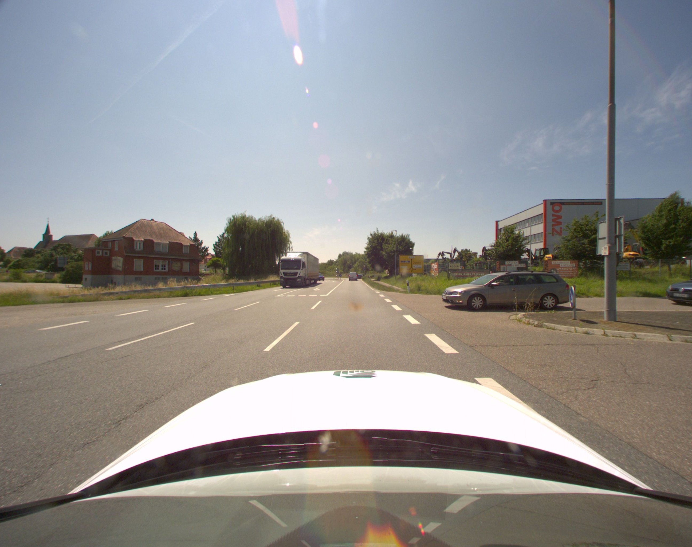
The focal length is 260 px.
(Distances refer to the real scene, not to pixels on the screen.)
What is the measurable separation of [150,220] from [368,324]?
6122 cm

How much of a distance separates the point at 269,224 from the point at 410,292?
40.4 metres

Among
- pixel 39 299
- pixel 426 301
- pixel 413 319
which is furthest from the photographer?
pixel 39 299

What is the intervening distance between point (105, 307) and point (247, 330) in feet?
37.8

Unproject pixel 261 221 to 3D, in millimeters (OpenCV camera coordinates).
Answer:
(-17950, -9919, 52008)

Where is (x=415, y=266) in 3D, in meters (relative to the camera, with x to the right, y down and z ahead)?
(8.50, -0.65, 34.12)

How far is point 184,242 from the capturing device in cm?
5351

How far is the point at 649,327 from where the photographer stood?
6324 mm

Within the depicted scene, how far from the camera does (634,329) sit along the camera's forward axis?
6.14 m

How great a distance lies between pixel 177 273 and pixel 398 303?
54.2m

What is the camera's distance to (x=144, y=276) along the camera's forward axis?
154 feet

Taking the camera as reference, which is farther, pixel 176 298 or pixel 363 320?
pixel 176 298

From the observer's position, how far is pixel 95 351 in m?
5.27

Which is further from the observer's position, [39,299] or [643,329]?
[39,299]

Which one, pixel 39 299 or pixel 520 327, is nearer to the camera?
pixel 520 327

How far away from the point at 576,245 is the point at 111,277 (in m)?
68.7

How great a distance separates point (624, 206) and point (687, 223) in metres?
28.9

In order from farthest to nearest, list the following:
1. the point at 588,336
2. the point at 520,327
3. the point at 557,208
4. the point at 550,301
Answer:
1. the point at 557,208
2. the point at 550,301
3. the point at 520,327
4. the point at 588,336

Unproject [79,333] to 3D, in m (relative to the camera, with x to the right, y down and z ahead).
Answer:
(-7.26, 1.63, 6.94)

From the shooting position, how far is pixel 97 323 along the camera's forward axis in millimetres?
8355

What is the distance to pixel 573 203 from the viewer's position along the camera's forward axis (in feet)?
151

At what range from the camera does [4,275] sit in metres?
66.0

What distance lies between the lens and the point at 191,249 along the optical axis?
54.6 meters
